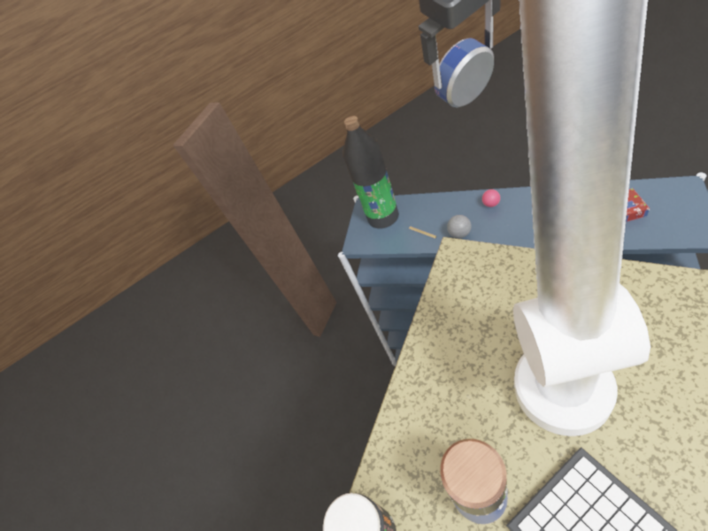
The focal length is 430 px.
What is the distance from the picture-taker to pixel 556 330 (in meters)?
0.416

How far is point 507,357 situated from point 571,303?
0.263 m

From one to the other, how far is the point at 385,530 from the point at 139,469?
1.590 metres

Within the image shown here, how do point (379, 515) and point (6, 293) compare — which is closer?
point (379, 515)

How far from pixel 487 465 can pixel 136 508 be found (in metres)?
1.656

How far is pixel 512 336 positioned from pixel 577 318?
25.7 cm

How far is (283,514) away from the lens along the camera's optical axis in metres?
1.450

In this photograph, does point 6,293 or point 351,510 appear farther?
point 6,293

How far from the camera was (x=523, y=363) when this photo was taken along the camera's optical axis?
578 millimetres

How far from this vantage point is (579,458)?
20.21 inches

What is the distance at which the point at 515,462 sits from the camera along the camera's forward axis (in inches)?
21.34

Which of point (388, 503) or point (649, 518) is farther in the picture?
point (388, 503)

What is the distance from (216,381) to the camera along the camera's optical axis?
1.844 meters

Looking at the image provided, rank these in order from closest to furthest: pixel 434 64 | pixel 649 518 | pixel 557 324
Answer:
pixel 557 324 < pixel 649 518 < pixel 434 64

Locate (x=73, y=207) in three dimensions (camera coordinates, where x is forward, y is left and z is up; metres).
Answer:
(1.990, 1.293, 0.267)

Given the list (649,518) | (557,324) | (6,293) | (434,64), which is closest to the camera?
(557,324)

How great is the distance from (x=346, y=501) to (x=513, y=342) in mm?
325

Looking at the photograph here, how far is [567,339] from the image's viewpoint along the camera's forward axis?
1.353 feet

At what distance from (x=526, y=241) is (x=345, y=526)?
75.5cm

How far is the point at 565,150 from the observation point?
294 mm

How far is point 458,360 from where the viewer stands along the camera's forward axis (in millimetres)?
642

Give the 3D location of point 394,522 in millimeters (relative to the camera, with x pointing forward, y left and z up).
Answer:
(533, -50, -317)

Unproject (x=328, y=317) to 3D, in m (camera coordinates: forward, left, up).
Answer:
(1.869, 0.109, -0.224)
